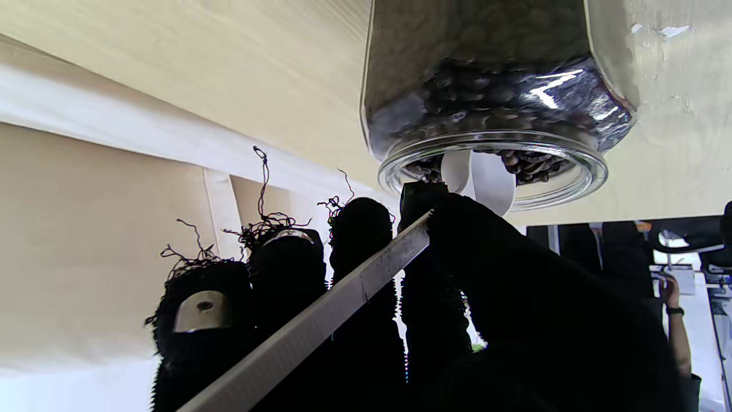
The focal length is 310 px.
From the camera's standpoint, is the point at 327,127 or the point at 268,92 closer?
the point at 268,92

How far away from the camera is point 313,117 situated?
1.222ft

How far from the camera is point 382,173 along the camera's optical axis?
142mm

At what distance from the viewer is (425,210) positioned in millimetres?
108

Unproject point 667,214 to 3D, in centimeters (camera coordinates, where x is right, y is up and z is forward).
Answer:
(59.5, -1.8, 59.8)

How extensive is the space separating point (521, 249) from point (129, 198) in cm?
37.8

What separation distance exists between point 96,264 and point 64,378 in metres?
0.10

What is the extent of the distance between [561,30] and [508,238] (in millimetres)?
79

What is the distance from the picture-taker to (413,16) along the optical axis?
12.3cm

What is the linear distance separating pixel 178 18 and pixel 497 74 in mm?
256

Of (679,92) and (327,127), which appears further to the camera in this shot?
(327,127)

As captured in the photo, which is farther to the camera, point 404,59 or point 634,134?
point 634,134

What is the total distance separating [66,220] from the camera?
286 mm

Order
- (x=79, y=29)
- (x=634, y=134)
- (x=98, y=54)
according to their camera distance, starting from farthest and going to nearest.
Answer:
1. (x=634, y=134)
2. (x=98, y=54)
3. (x=79, y=29)

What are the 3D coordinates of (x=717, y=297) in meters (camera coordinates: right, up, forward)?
(2.561, -0.660, 2.182)

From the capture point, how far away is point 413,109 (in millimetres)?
121

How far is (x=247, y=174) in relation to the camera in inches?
16.85

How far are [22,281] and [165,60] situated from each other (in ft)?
0.74

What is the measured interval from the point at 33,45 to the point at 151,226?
198 millimetres

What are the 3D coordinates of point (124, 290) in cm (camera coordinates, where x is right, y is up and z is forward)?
(-23.1, -8.3, 30.3)

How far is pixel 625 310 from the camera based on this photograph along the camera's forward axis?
0.05 m

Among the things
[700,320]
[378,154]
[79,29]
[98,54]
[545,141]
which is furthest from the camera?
[700,320]

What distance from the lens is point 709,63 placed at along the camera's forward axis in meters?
0.23
